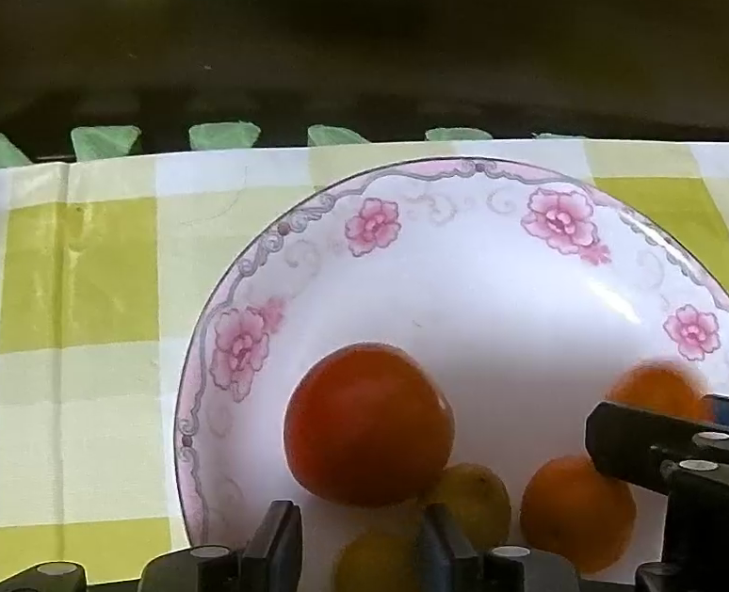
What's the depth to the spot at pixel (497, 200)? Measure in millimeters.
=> 229
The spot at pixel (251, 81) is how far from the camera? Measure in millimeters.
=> 248
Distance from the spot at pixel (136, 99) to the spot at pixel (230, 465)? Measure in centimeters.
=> 14.7
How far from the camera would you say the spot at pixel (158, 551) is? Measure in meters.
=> 0.182
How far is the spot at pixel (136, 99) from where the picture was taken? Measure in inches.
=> 9.7
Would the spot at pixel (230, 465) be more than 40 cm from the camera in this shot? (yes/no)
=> No.
